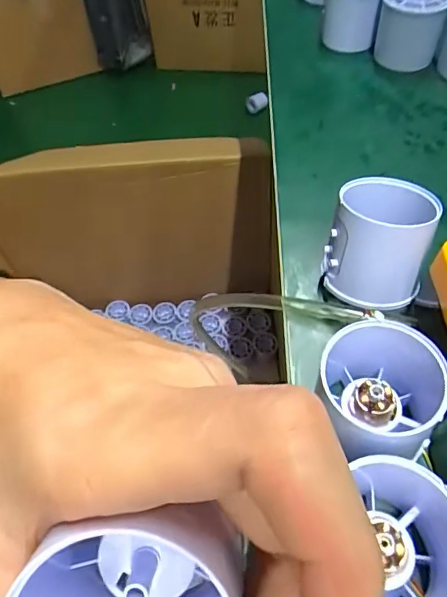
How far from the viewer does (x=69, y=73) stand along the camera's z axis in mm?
1847

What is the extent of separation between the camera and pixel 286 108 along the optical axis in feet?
1.253

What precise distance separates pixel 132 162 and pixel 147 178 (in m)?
0.037

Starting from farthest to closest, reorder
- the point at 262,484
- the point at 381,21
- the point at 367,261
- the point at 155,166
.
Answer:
the point at 155,166
the point at 381,21
the point at 367,261
the point at 262,484

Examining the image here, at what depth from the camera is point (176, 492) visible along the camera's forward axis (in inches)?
3.55

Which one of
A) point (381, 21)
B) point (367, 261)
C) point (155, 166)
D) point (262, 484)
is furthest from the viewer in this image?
point (155, 166)

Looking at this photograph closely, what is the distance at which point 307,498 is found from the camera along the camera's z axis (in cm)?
7.6

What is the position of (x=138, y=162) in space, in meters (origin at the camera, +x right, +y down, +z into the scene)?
(-0.149, -0.239, 0.814)

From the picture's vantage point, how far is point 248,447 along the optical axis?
8.0cm

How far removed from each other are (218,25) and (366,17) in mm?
1521

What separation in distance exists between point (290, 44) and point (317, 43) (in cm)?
2.6

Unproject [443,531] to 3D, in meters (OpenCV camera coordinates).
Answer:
(0.086, 0.091, 0.186)

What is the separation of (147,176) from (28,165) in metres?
0.226

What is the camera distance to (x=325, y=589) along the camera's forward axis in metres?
0.076

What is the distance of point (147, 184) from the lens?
84.4 centimetres

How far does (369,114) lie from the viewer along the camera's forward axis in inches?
14.59

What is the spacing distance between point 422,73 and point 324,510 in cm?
43.6

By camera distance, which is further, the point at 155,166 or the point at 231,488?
the point at 155,166

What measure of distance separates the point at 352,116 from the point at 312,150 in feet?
0.187

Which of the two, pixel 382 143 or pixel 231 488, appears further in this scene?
pixel 382 143

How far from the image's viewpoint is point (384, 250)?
23.4 centimetres

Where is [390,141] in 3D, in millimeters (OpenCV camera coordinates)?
(127, -119, 349)
